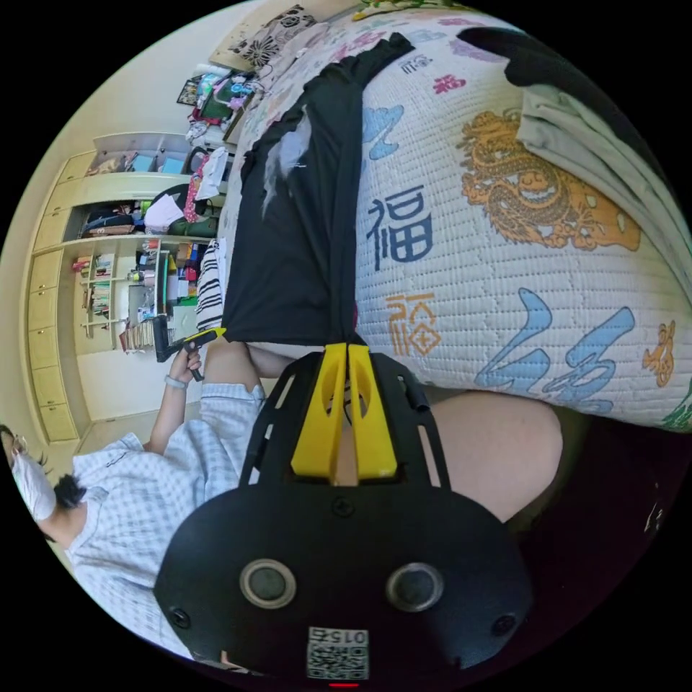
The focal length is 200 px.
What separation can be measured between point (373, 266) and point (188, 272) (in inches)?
121.75

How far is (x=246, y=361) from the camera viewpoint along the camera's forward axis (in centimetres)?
65.9

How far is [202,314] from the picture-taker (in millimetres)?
796

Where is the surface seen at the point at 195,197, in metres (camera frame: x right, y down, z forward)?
(-1.186, -1.236, 1.081)

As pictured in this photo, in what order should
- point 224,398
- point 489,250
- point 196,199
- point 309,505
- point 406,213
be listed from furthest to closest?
1. point 196,199
2. point 224,398
3. point 406,213
4. point 489,250
5. point 309,505

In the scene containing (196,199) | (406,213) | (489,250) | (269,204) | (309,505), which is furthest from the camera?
(196,199)

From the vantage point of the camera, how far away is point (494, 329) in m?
0.160

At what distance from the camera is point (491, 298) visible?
0.513ft

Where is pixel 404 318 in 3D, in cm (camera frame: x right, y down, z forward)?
(7.2, -3.9, 23.0)

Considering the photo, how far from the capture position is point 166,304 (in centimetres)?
203.6

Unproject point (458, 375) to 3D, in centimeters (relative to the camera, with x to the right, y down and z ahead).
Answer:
(12.9, 2.6, 20.7)

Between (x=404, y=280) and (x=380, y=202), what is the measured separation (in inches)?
4.63

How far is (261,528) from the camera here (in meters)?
0.038

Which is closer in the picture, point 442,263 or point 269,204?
point 442,263

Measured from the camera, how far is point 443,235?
18.0 cm

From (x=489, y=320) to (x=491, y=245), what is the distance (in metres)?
0.073

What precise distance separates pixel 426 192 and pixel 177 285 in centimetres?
317.6

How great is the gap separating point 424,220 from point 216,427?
0.641 metres

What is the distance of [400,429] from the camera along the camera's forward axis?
71 millimetres

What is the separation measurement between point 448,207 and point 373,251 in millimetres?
110

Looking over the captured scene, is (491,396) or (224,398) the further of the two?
(224,398)

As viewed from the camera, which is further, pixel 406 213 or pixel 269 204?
pixel 269 204

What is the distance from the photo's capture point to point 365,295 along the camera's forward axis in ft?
0.869
